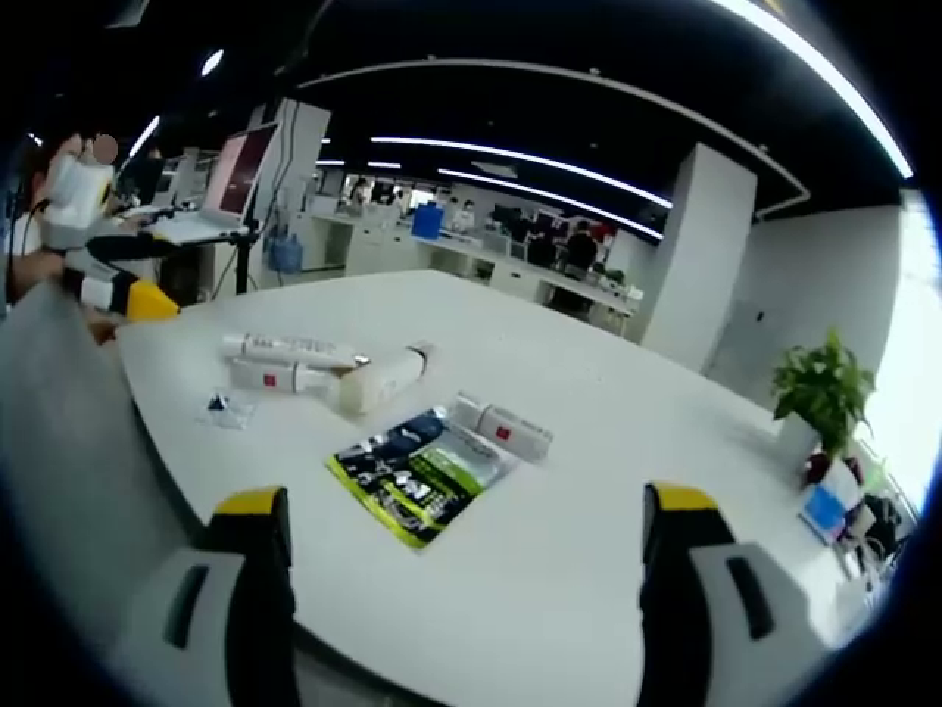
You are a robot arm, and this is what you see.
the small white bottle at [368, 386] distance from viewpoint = 31.4 cm.
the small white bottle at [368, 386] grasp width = 4.3 cm.
